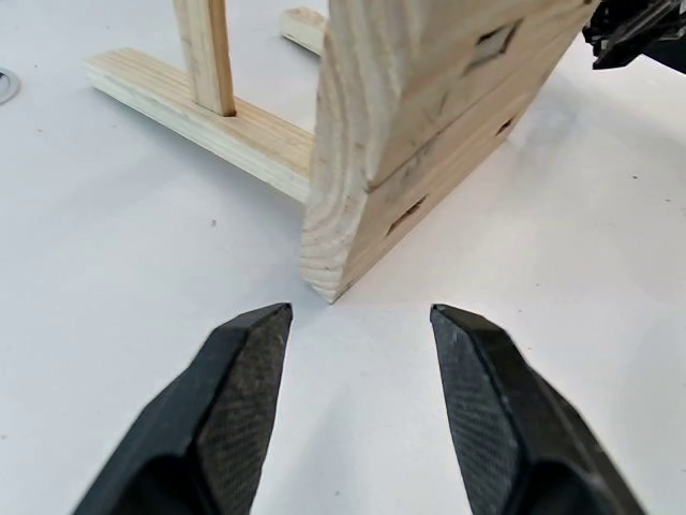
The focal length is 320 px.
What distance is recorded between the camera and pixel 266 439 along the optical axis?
81mm

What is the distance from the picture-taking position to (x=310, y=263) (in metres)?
0.157

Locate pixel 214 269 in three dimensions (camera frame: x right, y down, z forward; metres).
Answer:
(-0.072, -0.007, 0.169)

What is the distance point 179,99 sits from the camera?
0.205 meters

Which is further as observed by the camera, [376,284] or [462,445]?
[376,284]

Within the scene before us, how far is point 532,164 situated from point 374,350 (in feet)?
0.737

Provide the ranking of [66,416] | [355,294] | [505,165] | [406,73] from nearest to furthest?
1. [406,73]
2. [66,416]
3. [355,294]
4. [505,165]

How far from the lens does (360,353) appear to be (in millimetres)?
157

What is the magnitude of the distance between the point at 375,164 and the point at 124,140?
0.655ft

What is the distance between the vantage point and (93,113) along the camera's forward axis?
219mm

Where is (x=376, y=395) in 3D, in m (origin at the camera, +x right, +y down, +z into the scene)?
(0.011, 0.051, 0.148)

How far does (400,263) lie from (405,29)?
0.427 feet

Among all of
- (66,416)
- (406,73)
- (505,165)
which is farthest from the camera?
(505,165)

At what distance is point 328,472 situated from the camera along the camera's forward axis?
0.423 ft

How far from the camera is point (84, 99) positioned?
0.226 meters

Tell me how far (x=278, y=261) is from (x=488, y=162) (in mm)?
194

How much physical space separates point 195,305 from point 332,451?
9.2 cm

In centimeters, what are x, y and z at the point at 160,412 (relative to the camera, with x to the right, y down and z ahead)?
(-3.4, 2.3, 5.7)

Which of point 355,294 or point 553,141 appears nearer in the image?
point 355,294

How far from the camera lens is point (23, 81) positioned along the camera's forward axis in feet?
0.745

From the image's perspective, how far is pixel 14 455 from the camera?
0.378ft

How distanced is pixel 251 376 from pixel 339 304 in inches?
3.98

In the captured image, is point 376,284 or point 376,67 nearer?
point 376,67
